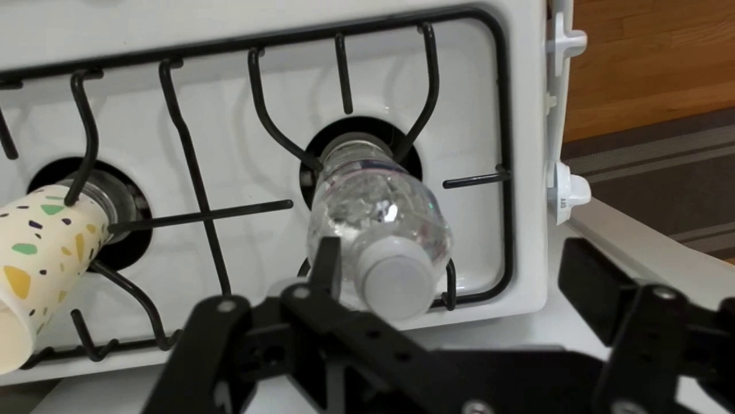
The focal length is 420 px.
Query: Check whether the width of the cap seen at (397, 280) is under 5 cm.
Result: Yep
Query: Give the depth of the grate seen at (85, 69) relative to the camera.
Result: 28.6 cm
